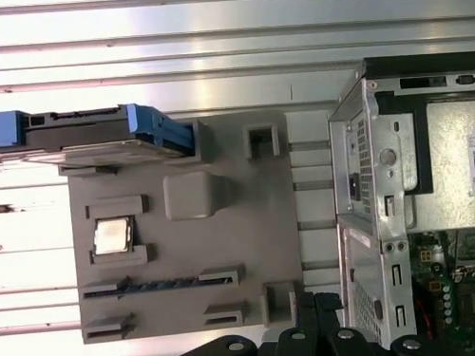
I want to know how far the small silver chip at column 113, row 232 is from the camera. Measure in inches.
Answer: 14.0
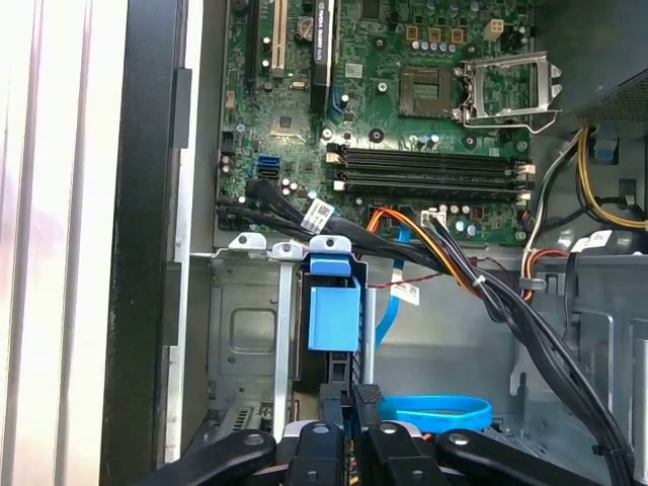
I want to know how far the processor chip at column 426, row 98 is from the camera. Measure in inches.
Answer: 12.5
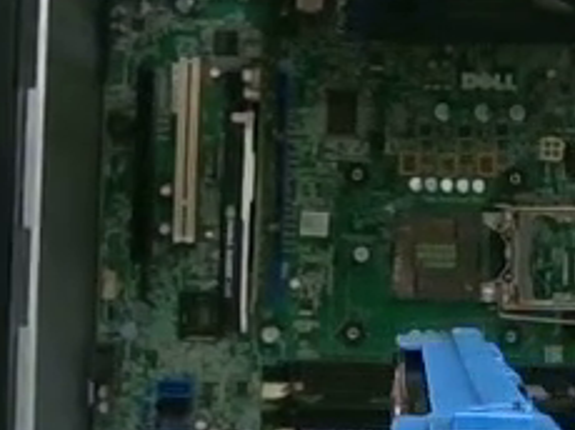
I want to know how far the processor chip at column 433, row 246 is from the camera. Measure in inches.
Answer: 18.6
